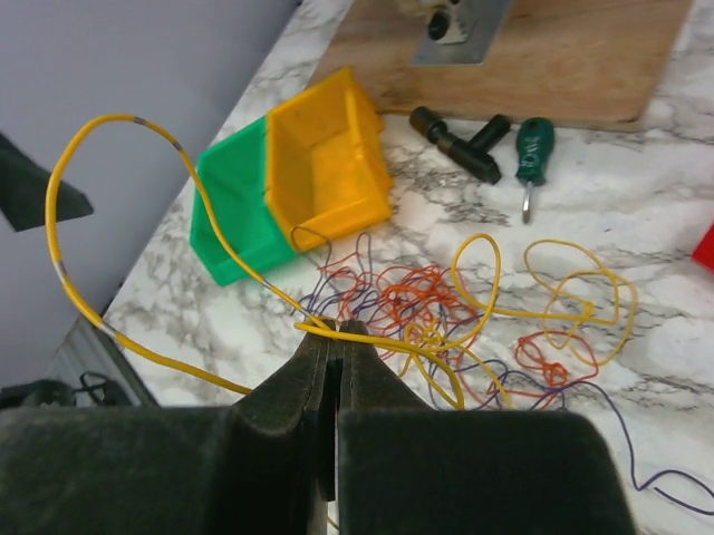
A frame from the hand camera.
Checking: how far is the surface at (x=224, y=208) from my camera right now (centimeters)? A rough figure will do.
Approx. 58 centimeters
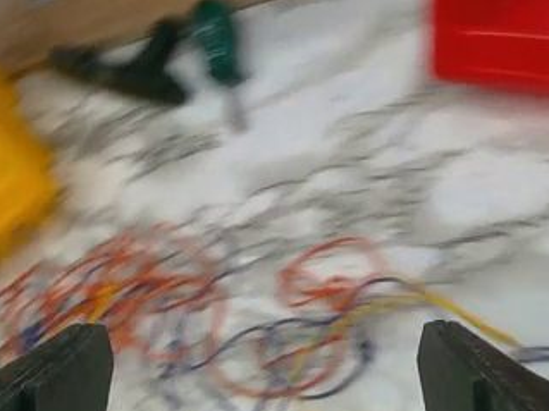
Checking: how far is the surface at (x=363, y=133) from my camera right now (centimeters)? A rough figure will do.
Approx. 38 centimeters
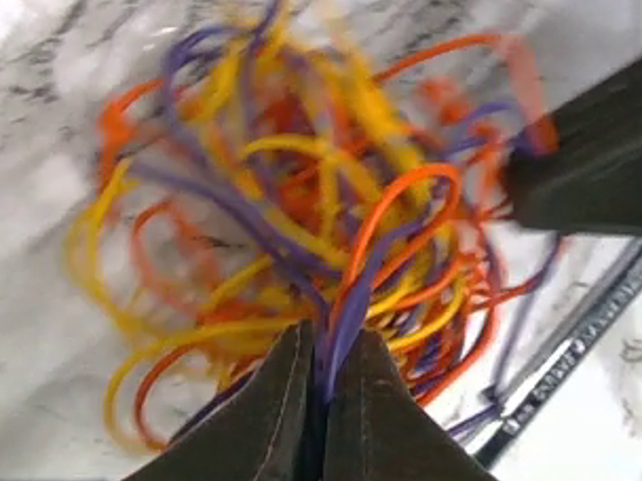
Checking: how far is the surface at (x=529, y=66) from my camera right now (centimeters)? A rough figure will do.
Approx. 24 centimeters
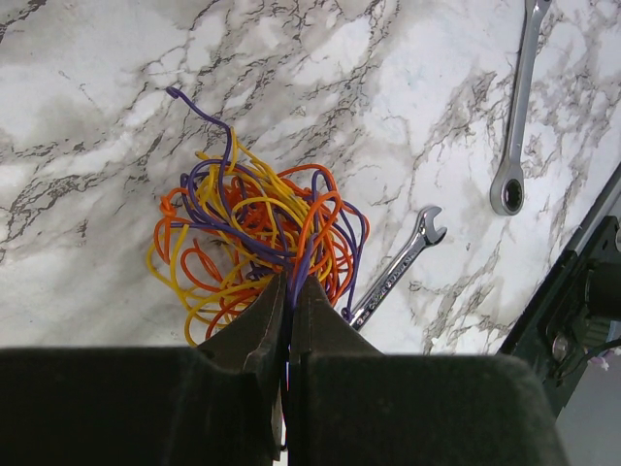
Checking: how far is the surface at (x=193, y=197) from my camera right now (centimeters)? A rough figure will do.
Approx. 17 centimeters
